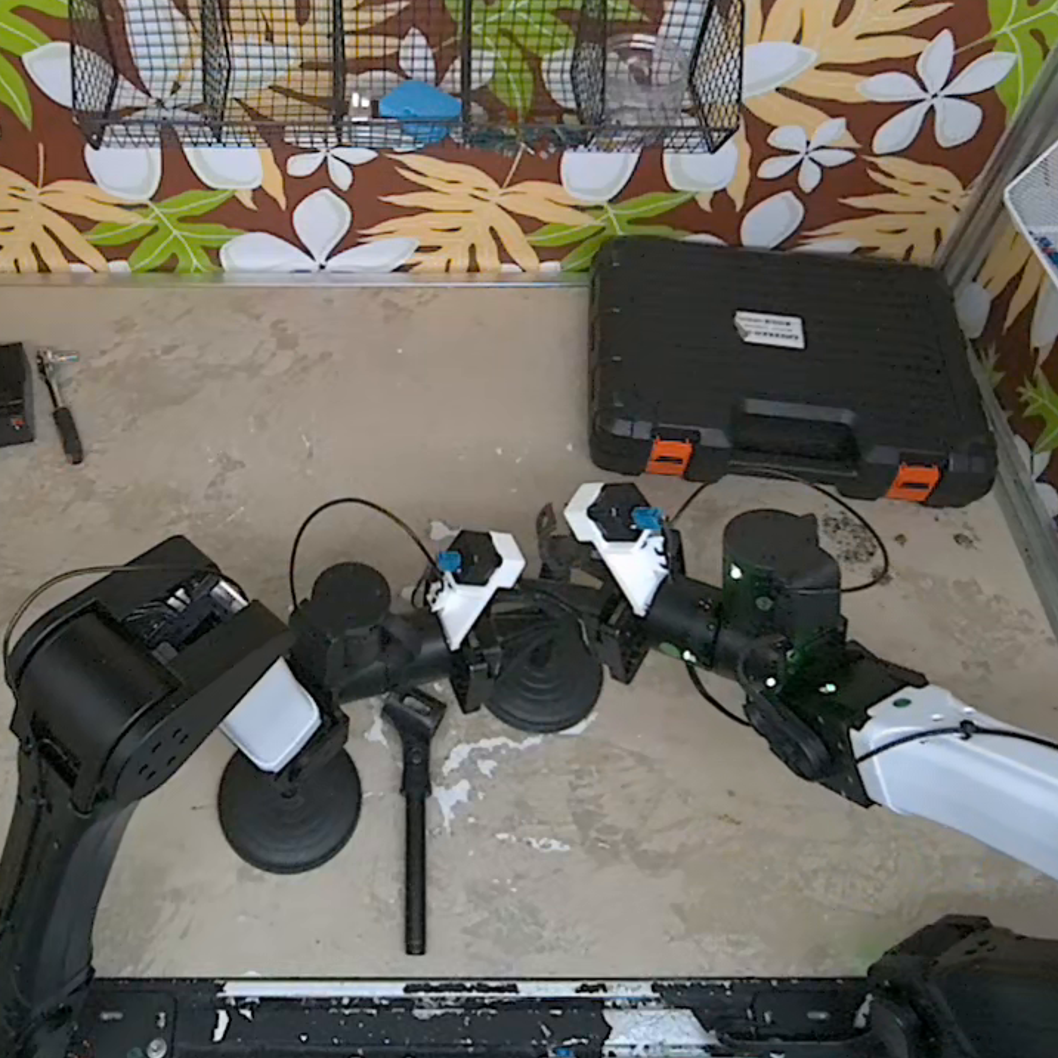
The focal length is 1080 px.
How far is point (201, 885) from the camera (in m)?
0.832
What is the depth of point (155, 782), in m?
0.549
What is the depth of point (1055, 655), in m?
0.955
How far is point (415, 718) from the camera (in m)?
0.883
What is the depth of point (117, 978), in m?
0.789
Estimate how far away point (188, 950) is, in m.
0.805
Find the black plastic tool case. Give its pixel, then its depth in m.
(767, 355), 1.076 m
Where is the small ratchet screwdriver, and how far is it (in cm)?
(49, 362), 113.5 cm
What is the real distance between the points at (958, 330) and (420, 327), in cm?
55.6
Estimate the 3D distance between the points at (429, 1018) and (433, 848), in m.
0.118
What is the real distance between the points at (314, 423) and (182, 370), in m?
0.161
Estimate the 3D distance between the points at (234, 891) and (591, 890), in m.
0.275
